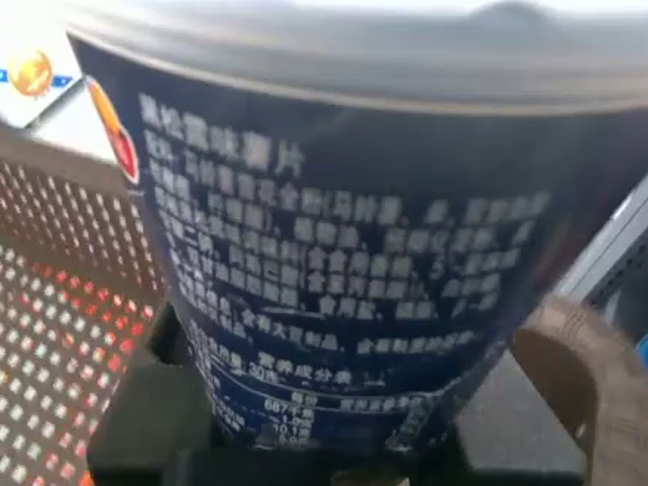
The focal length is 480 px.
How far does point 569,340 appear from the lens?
0.576ft

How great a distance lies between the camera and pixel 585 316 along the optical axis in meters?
0.181

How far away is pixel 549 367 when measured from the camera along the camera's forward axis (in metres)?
0.182

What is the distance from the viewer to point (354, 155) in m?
0.035

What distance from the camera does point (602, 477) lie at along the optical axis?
0.511 feet

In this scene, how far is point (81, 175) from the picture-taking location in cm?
22.5

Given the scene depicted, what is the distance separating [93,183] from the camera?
0.223 meters

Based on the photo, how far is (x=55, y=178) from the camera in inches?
8.93

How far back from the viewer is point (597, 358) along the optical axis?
6.74 inches
